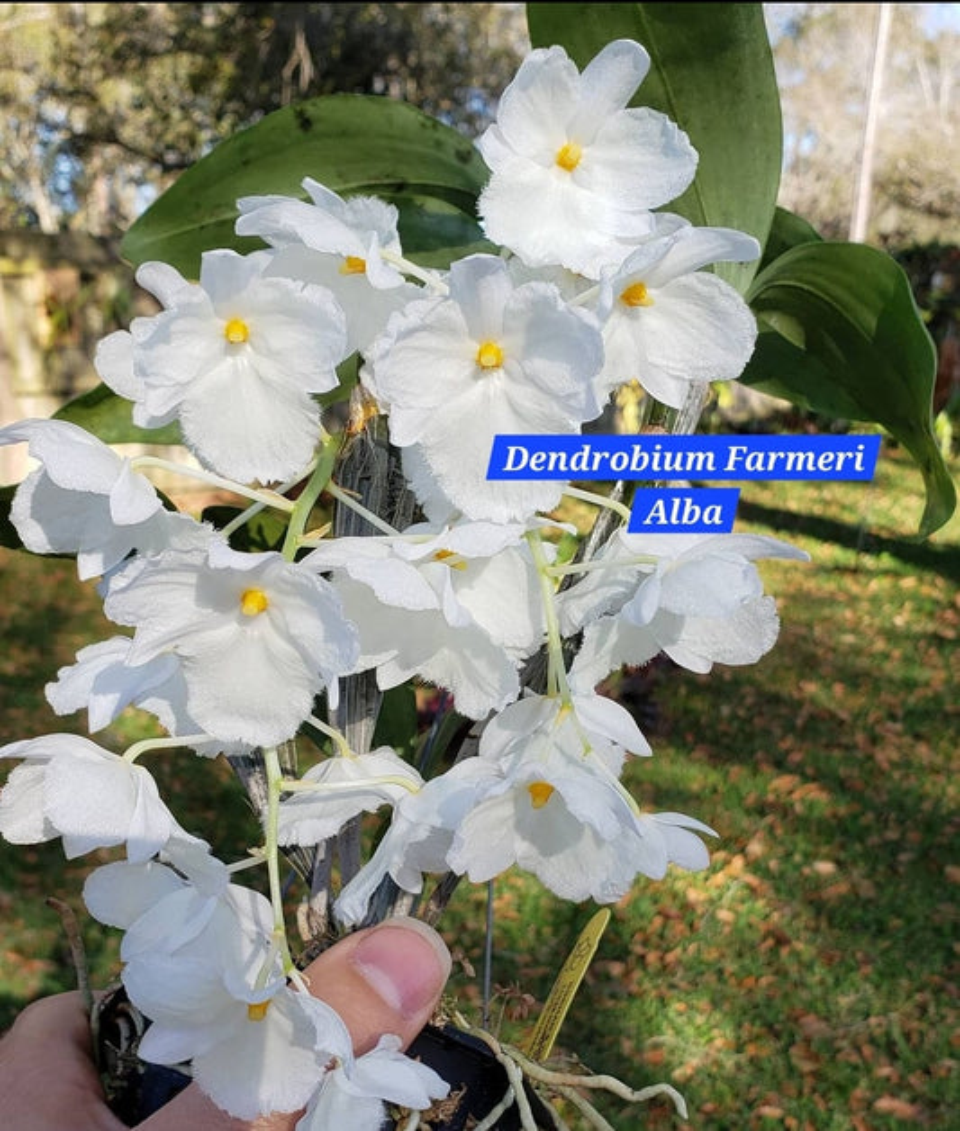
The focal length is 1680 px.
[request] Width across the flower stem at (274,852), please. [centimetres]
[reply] 0.3 cm
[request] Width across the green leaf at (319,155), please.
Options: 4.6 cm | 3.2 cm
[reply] 4.6 cm
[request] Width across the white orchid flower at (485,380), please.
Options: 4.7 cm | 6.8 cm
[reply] 4.7 cm
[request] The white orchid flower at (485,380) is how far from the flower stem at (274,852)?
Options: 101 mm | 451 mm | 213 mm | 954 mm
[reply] 101 mm
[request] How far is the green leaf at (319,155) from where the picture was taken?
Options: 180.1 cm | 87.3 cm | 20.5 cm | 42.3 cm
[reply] 42.3 cm
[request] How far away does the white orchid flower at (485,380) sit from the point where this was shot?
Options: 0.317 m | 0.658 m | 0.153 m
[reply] 0.317 m
